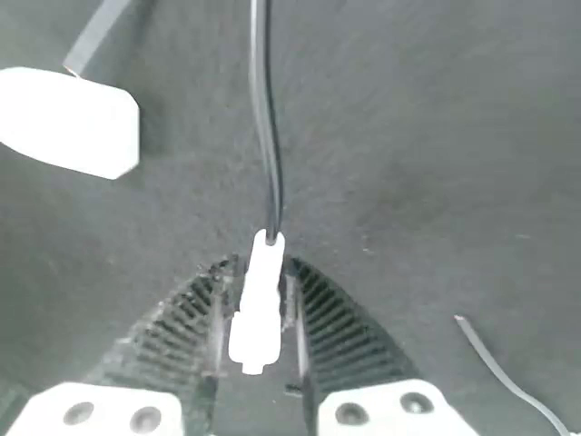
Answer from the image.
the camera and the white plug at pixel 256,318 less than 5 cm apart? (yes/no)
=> no
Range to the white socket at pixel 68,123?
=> 16.5 cm
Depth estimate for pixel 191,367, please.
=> 8.5 cm
